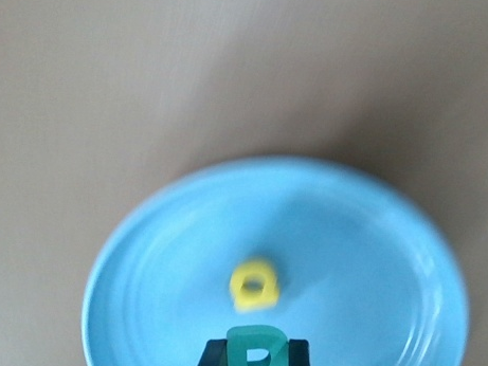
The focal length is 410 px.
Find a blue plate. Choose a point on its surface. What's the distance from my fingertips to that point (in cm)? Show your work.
Where the fingertips would meet: pixel (255, 363), depth: about 16.4 cm
Blue plate: pixel (371, 282), depth: about 22.1 cm
Ahead = object depth - fingertip depth = 22.1 - 16.4 = 5.7 cm
Right of the fingertips: about 5.8 cm
Down from the fingertips: about -2.2 cm
Straight-line distance = sqrt(ahead^2 + right^2 + down^2) = sqrt(5.7^2 + 5.8^2 + (-2.2)^2) = 8.4 cm
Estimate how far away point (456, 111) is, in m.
0.20
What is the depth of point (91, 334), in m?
0.21
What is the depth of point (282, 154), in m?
0.20
